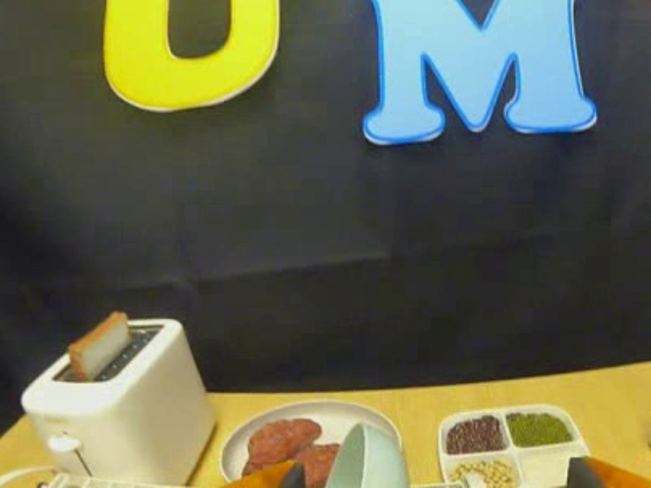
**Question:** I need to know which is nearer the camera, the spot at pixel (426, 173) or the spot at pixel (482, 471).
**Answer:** The spot at pixel (482, 471).

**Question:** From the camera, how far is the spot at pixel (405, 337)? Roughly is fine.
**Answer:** 80 centimetres.

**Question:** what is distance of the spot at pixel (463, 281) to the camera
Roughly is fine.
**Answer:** 78 centimetres.

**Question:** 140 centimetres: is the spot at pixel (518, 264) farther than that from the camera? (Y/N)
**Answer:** N.

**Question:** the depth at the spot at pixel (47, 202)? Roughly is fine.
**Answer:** 77 centimetres.

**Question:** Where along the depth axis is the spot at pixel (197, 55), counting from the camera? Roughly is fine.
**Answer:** 73 centimetres.

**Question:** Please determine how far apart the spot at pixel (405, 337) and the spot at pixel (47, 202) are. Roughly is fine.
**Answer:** 63 centimetres.

